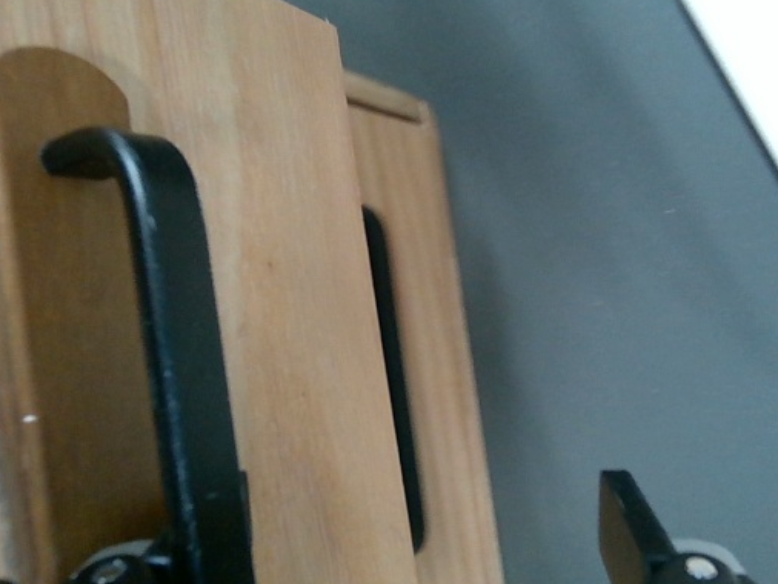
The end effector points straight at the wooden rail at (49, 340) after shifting 7.7 centimetres to the left and 4.3 centimetres up.
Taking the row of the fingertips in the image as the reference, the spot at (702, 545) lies below it.
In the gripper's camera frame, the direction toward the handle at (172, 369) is up.
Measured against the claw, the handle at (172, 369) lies left.
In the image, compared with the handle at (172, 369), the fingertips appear lower.
